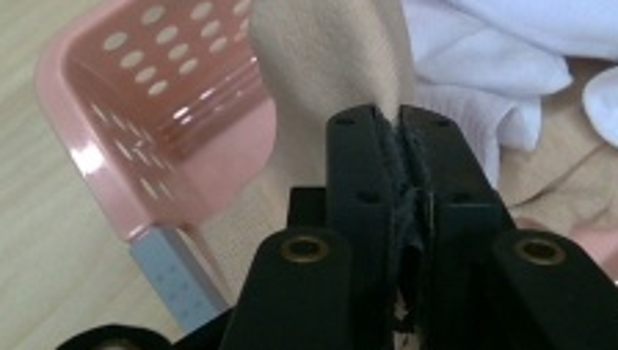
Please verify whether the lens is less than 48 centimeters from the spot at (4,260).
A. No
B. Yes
B
